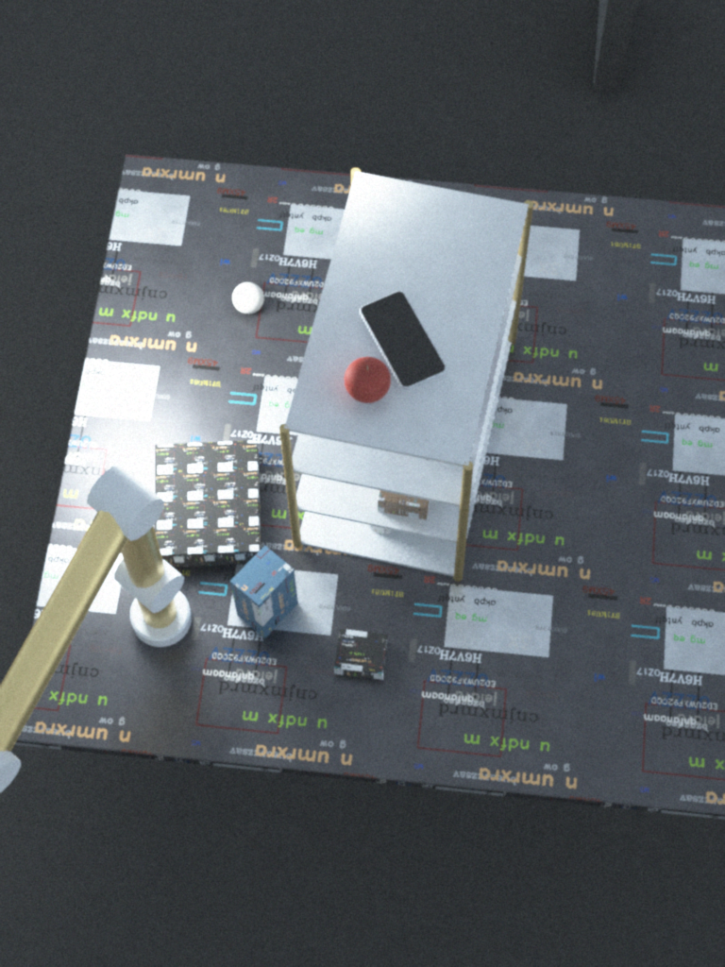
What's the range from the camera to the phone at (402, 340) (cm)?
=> 280 cm
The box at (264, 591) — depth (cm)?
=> 294 cm
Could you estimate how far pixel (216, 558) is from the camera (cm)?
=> 310 cm
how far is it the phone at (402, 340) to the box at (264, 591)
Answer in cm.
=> 47 cm
